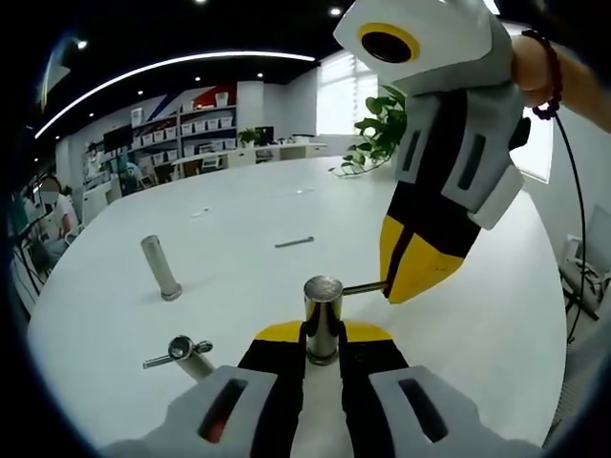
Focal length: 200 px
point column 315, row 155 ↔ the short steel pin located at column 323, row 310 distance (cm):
329.8
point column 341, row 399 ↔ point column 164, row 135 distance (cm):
545.7
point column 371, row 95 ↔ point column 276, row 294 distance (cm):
331.9
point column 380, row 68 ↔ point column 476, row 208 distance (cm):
8.3
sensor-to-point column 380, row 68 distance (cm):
7.5
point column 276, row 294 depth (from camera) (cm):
17.8
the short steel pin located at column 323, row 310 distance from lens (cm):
9.4
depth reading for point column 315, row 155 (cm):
312.4
